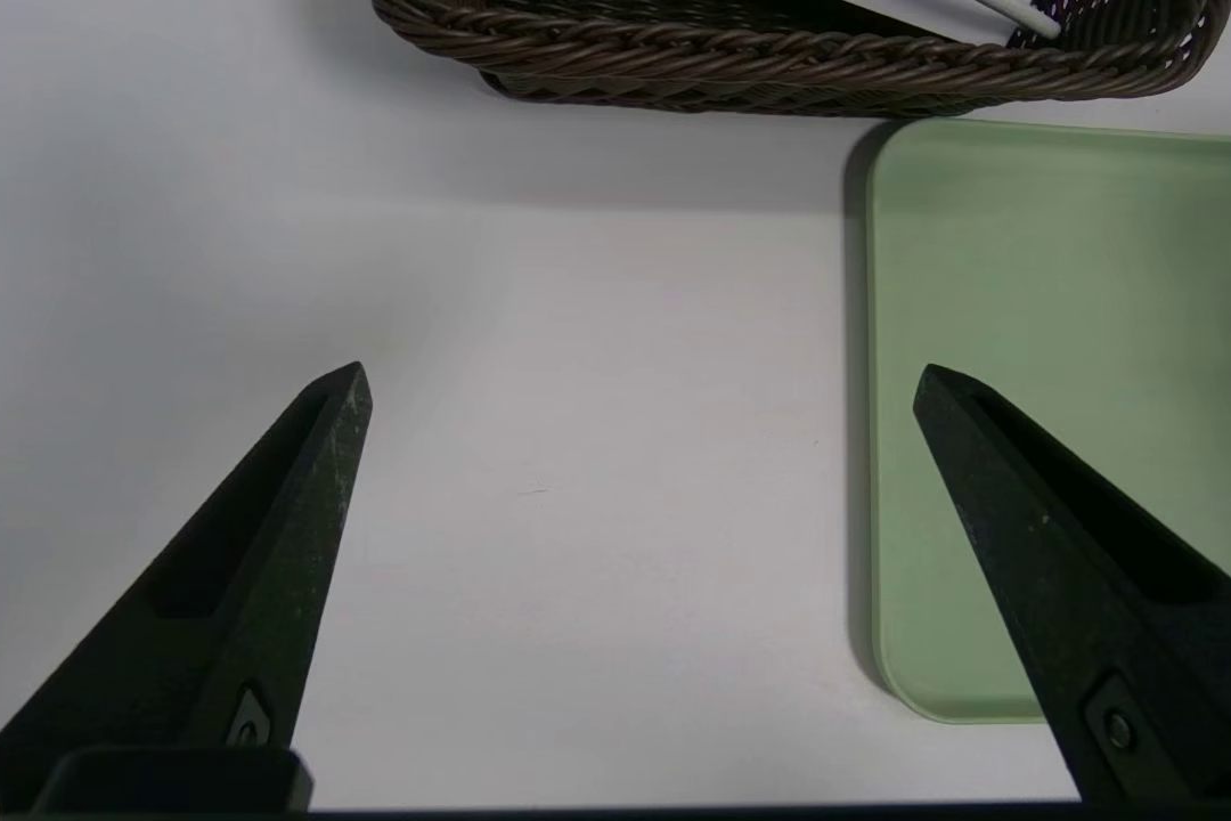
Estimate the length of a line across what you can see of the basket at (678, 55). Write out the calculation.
Physical size ≈ 25.6 cm
Edge pixels: (453, 58), (1206, 58)
Apparent size = 1206 − 453 = 753 px
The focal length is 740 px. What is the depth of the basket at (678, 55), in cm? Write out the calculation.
Distance = focal length × physical size ÷ apparent size = 740 × 25.6 ÷ 753 = 25.2 cm
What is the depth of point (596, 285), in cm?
32.7
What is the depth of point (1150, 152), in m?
0.351
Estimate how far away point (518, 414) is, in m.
0.319
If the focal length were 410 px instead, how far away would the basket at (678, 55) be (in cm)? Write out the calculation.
Distance = focal length × physical size ÷ apparent size = 410 × 25.6 ÷ 753 = 13.9 cm
